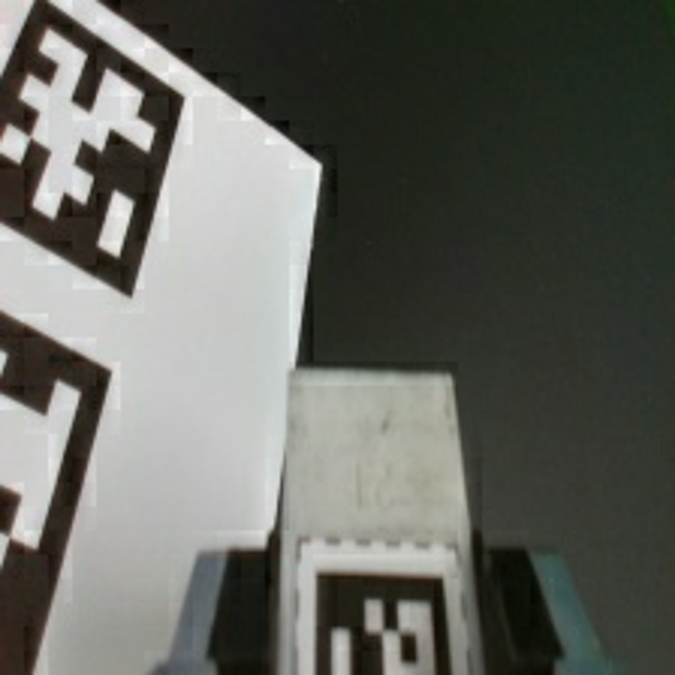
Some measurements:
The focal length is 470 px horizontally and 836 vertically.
depth of the surface at [345, 429]
8.8 cm

How far from the camera would you say the surface at [191, 332] is?
14.4 cm

Compute the depth of the surface at [55, 116] in camera coordinates.
14.5 cm

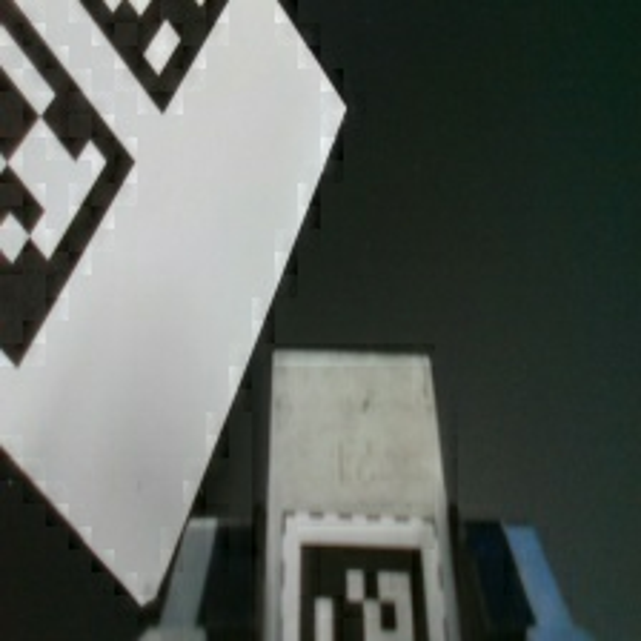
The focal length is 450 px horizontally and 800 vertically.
depth of the surface at [141, 93]
15.0 cm

How far from the camera would you say the surface at [133, 279] is?
13.9 cm

Compute the depth of the surface at [367, 545] in camera coordinates.
7.9 cm

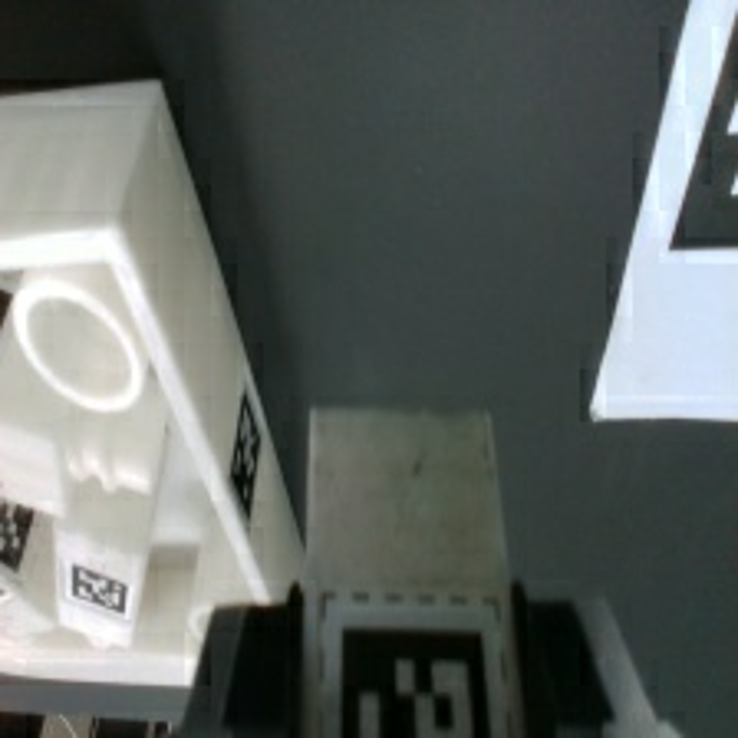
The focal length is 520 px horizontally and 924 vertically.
depth of the surface at [354, 140]
14.1 cm

How far from the camera would you say the surface at [169, 703] is?
38.8 cm

Compute the depth of the surface at [54, 436] in camera coordinates.
15.3 cm

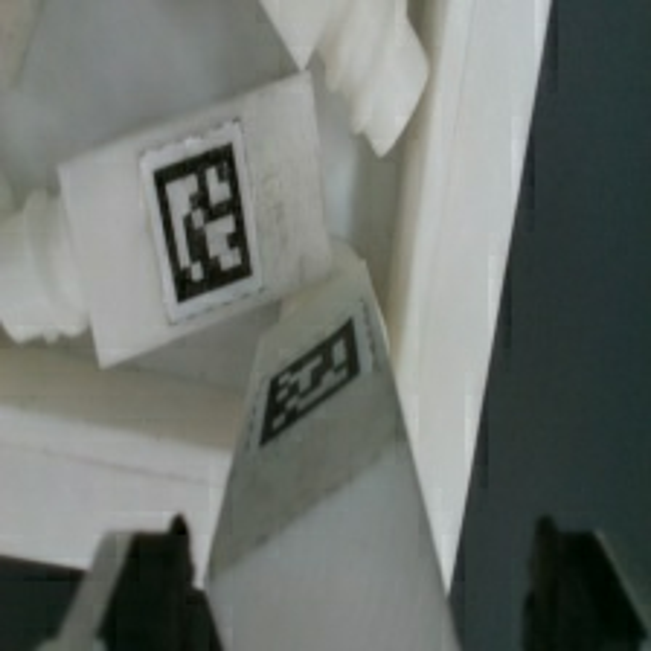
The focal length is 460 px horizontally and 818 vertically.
depth of the surface at [475, 254]
13.0 cm

How far from the camera would you say the surface at [492, 59] is?
12.1 cm

Compute the depth of the surface at [475, 495] in camera coordinates.
17.8 cm

